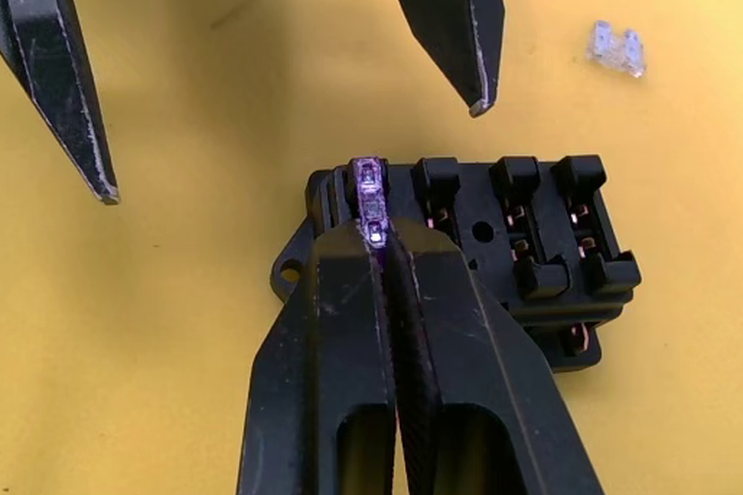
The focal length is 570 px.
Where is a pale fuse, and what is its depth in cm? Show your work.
Location: (618, 49)
Edge pixels: (590, 38), (643, 57)
Span in the image = √((643 - 590)² + (57 - 38)²) = 56 px
Physical span ≈ 1.9 cm
Depth = focal length · physical span / span in the image = 570 · 1.9 / 56 = 19.3 cm
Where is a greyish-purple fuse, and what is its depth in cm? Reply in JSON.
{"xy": [367, 188], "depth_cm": 10.7}
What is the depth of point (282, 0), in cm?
17.6
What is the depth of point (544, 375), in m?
0.065
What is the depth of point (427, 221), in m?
0.125
